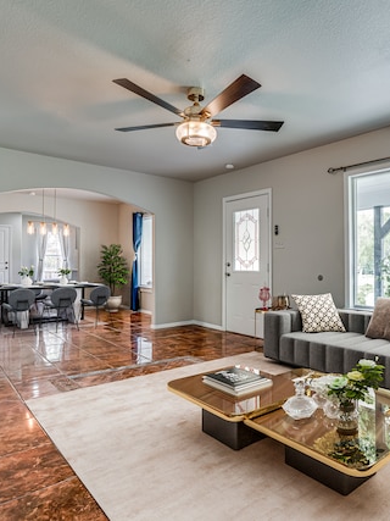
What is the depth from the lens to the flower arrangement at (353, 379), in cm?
194.5
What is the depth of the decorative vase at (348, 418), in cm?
200.8
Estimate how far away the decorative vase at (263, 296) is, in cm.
531.6
